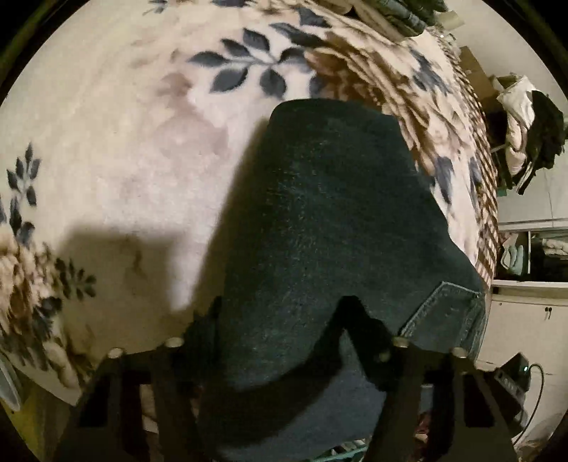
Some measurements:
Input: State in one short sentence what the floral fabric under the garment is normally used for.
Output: It is used to cover a bed.
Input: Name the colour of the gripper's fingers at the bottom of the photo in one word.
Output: Black
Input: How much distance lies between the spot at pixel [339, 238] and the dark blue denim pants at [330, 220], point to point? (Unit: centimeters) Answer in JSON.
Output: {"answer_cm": 1.1}
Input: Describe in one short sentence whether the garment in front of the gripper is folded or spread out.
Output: It is folded over into a compact shape.
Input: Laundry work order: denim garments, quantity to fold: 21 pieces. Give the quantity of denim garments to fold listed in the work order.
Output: 21 pieces
